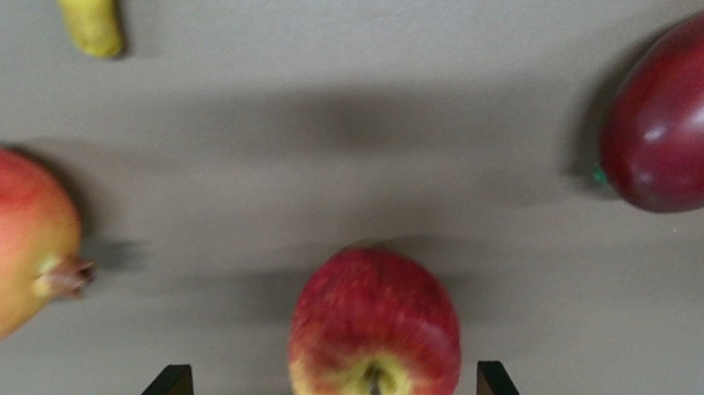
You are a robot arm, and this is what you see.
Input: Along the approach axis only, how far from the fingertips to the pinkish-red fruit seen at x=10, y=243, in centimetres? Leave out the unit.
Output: 1.1
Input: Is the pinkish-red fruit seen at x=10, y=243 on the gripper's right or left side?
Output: left
